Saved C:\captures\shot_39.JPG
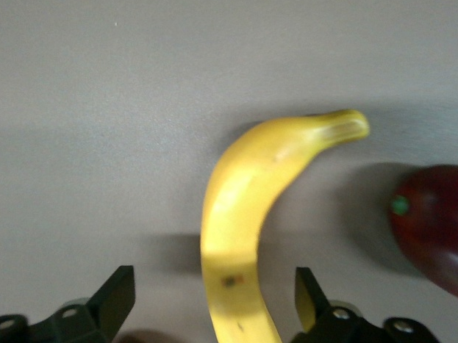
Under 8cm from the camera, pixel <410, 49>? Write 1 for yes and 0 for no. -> 0
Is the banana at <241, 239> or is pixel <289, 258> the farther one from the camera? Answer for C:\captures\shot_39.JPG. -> pixel <289, 258>
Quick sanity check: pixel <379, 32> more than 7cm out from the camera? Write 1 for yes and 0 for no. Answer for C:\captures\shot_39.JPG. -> 1
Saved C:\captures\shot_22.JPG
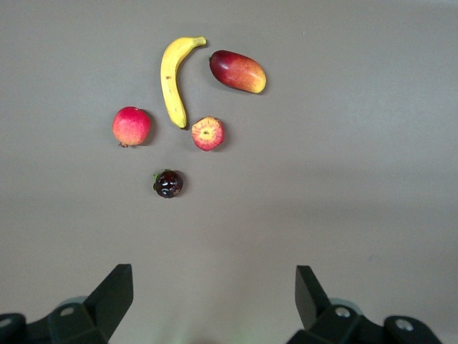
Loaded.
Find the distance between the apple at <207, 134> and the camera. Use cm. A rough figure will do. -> 55cm
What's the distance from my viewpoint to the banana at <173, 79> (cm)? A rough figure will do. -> 57cm
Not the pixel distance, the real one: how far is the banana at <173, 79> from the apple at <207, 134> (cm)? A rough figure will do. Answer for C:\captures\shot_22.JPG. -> 14cm
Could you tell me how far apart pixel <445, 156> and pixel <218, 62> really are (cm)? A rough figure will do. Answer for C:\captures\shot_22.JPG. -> 53cm
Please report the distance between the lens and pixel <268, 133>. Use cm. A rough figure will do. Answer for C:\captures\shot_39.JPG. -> 15cm
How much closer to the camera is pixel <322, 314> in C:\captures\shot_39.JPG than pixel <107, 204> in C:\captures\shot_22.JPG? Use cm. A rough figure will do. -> 54cm
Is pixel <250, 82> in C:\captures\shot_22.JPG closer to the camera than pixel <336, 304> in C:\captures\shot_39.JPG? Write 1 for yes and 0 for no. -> 0
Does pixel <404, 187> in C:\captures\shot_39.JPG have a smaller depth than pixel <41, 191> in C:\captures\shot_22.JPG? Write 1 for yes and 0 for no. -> 1
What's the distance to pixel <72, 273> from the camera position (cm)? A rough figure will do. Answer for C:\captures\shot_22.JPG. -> 68cm
